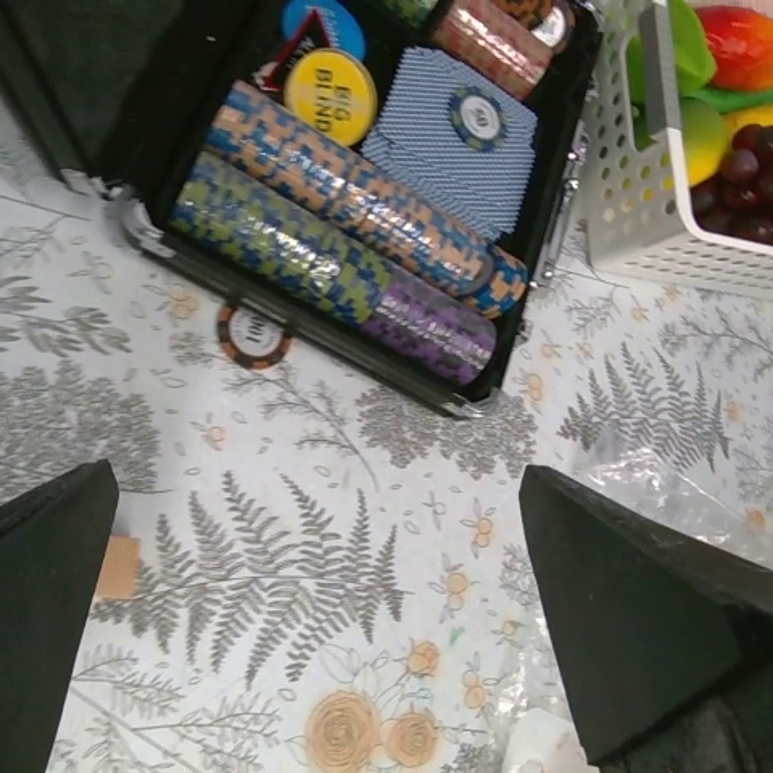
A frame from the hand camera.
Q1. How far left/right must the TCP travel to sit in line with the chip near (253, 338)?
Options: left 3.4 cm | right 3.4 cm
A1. left 3.4 cm

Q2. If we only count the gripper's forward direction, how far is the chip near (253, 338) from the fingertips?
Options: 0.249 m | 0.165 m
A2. 0.165 m

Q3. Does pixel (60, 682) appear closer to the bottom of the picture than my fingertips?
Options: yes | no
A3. yes

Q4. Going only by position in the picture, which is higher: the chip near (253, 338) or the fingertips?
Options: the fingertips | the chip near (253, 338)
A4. the chip near (253, 338)

